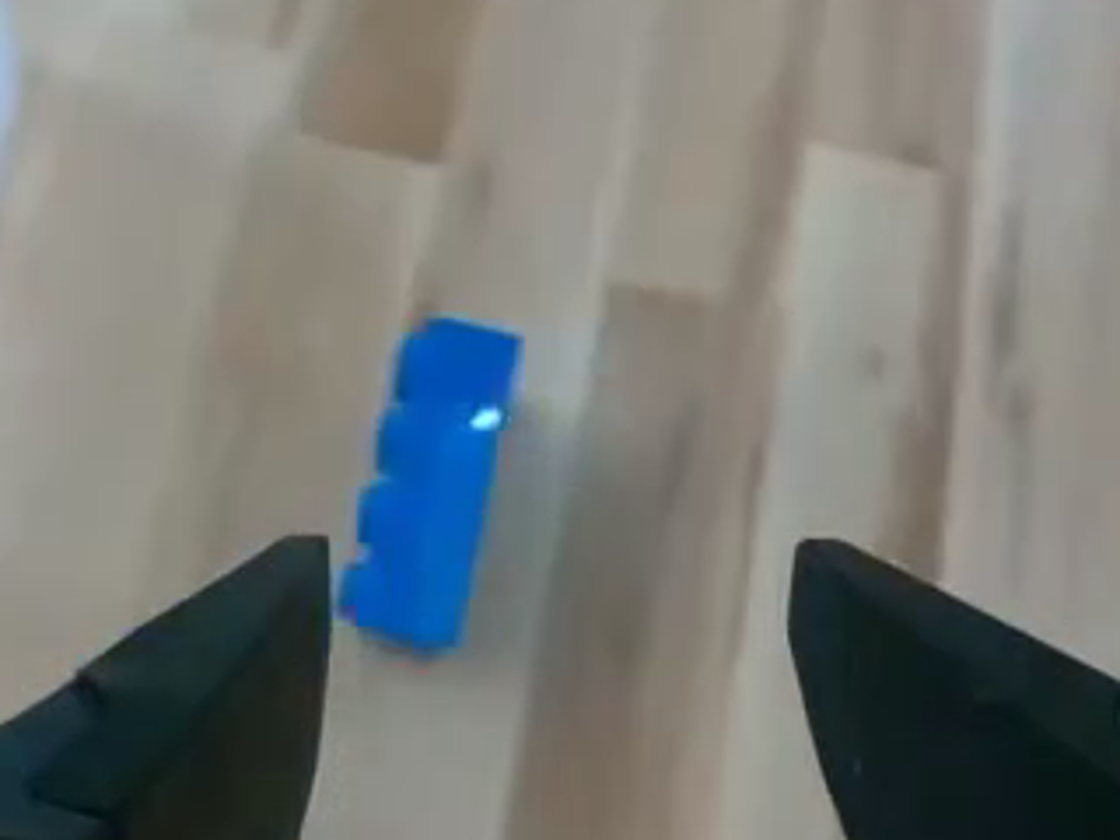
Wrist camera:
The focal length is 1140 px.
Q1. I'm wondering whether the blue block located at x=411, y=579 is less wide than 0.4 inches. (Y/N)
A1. N

